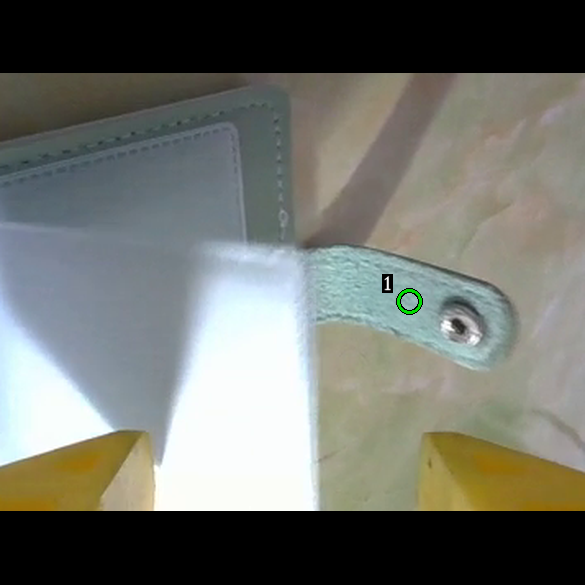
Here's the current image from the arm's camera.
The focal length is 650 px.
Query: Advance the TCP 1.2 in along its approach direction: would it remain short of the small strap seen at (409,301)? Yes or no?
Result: Yes
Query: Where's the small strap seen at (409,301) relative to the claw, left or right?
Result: Right
